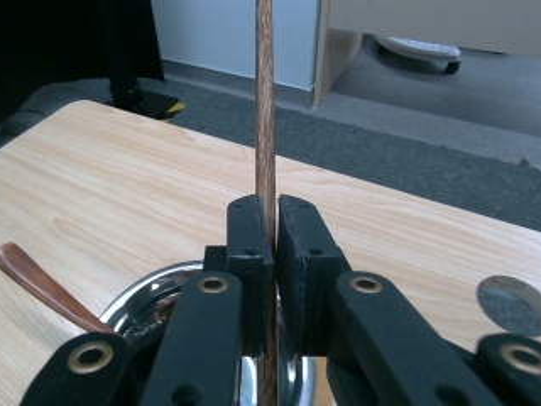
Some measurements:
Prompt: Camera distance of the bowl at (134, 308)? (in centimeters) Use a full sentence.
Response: The camera's distance to the bowl at (134, 308) comes out to 23.4 cm.

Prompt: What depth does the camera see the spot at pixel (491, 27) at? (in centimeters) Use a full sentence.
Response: From where the picture was taken, the spot at pixel (491, 27) is about 113.9 cm away.

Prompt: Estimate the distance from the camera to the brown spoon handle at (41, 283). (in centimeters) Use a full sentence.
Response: The brown spoon handle at (41, 283) is at a depth of 20.9 cm.

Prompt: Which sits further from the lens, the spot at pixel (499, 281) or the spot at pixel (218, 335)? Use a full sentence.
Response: Measured from the camera, the farther of the spot at pixel (218, 335) and the spot at pixel (499, 281) is the spot at pixel (499, 281).

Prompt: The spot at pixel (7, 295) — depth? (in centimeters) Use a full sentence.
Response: Relative to the camera, the spot at pixel (7, 295) sits at a depth of 28.6 cm.

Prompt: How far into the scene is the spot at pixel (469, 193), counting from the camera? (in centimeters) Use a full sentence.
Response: The spot at pixel (469, 193) lies at roughly 119.2 cm from the camera.

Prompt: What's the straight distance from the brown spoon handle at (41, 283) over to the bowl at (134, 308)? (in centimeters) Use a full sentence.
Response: The bowl at (134, 308) lies at a distance from the brown spoon handle at (41, 283) of about 5.8 cm.

